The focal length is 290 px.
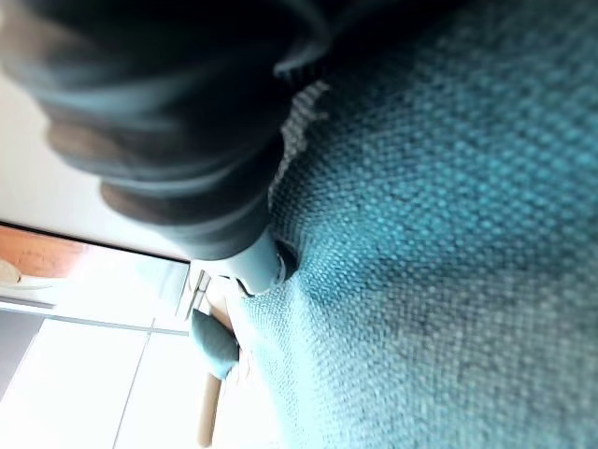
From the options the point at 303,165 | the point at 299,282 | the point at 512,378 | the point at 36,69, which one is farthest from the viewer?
the point at 299,282

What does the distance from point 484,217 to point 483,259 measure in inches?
0.45

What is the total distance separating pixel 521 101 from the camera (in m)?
0.06

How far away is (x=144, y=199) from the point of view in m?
0.07

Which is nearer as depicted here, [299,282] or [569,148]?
[569,148]

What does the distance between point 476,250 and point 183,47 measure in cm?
7.9

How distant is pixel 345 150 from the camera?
90mm

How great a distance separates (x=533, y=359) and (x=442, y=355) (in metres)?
0.02

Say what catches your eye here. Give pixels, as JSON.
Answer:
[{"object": "weave", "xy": [439, 234]}]

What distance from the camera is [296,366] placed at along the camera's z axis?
0.13 m

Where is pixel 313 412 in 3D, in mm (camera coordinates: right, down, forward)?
(12, 75, 130)

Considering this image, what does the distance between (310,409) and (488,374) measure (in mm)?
78

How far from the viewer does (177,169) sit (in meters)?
0.07

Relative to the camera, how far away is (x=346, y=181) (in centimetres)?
9.3

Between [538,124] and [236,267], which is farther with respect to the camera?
[236,267]

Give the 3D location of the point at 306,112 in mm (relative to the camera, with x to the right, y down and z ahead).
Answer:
(7, -40, 94)

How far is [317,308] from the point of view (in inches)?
4.61

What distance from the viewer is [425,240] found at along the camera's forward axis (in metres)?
0.08
